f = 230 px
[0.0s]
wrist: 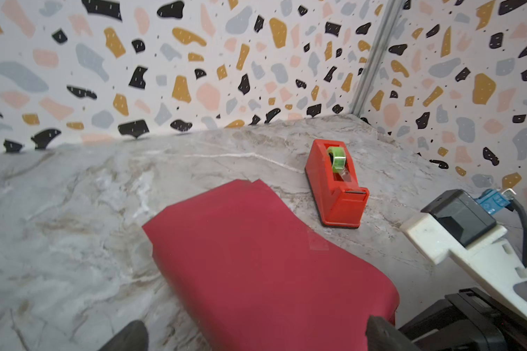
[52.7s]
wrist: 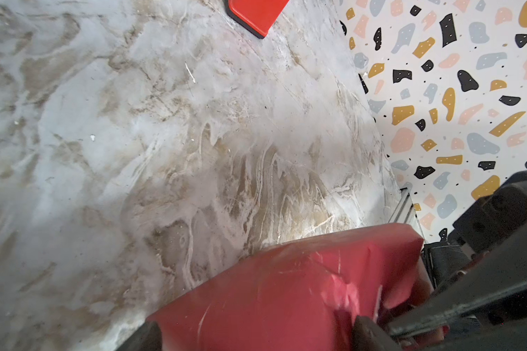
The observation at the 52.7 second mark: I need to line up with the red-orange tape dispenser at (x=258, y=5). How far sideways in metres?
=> right 0.006
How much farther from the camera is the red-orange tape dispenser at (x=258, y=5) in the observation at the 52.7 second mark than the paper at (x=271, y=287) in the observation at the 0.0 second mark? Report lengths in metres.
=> 0.075
